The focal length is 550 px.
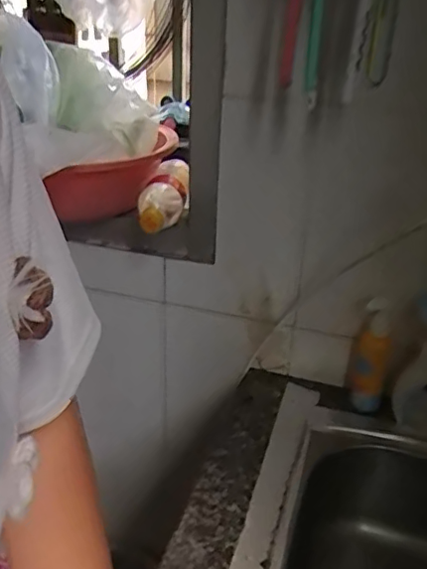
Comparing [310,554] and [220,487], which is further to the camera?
[310,554]

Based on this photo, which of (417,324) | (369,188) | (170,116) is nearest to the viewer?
(417,324)

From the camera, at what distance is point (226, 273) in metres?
0.795

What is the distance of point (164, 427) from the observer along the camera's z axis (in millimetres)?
924

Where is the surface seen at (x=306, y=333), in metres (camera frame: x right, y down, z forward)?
(0.134, 0.073, 0.803)

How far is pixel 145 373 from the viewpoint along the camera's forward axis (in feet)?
2.958

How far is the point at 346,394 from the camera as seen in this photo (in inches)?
30.72

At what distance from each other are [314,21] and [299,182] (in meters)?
0.205

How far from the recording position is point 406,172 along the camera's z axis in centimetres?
75.9

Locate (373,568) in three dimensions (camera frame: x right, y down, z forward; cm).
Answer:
(20.5, 36.4, 68.4)

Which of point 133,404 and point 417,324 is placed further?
point 133,404

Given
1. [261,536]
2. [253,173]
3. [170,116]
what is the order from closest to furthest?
1. [261,536]
2. [253,173]
3. [170,116]

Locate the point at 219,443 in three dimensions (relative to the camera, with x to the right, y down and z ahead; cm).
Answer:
(0.8, 20.5, 69.6)

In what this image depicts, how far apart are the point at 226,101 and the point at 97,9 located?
307 millimetres

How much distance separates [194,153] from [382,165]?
265 mm

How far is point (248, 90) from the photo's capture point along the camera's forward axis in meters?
0.716

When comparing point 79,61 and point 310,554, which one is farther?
point 79,61

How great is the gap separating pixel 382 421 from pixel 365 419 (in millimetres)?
22

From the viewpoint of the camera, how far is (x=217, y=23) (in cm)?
70.0

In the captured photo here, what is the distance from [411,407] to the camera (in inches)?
27.61

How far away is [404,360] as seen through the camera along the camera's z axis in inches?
27.54

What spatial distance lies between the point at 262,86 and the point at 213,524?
20.36 inches

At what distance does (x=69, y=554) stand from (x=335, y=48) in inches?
21.38
